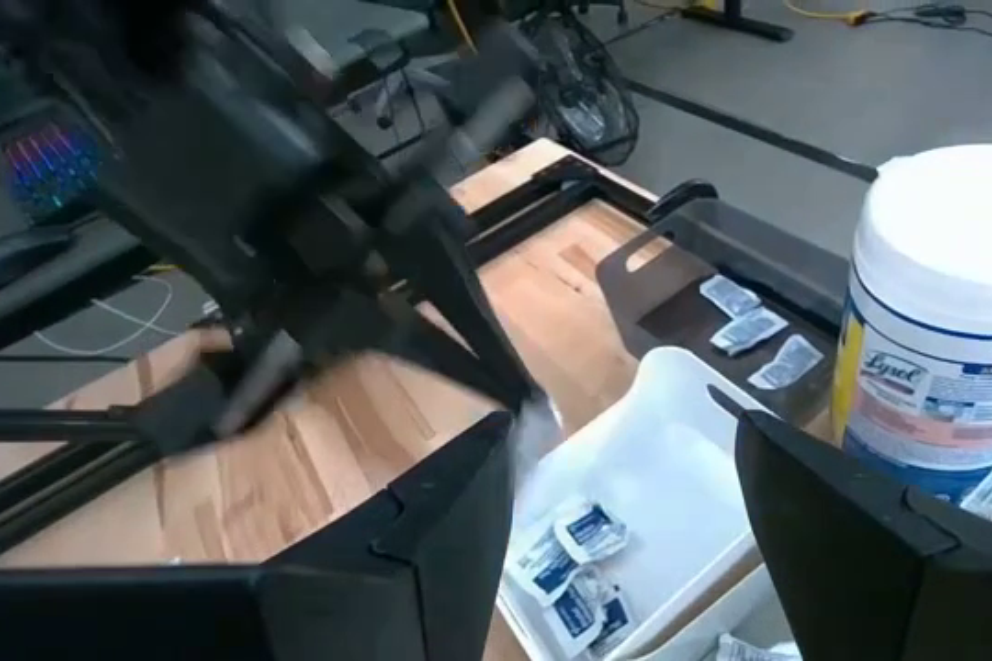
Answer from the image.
remaining stroke from the fingertips to the white packet at (590, 531):
24.0 cm
camera range to the white tray at (647, 459):
44.6 cm
jaw alignment to the white packet at (590, 531):
0.3 cm to the left / 21.9 cm down
the white tray at (647, 459) side relative to gripper (left/right):
right
